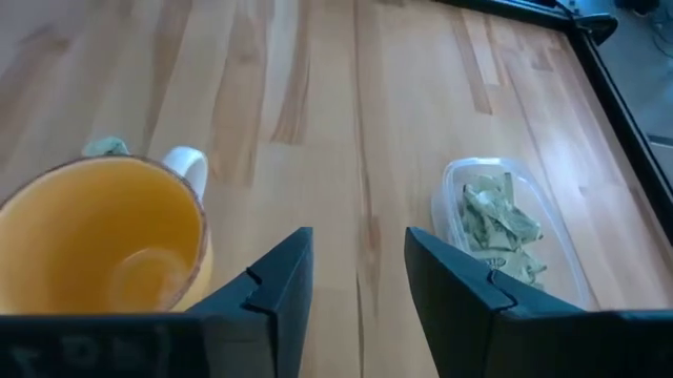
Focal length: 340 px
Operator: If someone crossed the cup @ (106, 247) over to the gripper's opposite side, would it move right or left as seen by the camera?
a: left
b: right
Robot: b
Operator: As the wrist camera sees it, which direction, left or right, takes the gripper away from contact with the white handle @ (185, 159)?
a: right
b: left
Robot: a
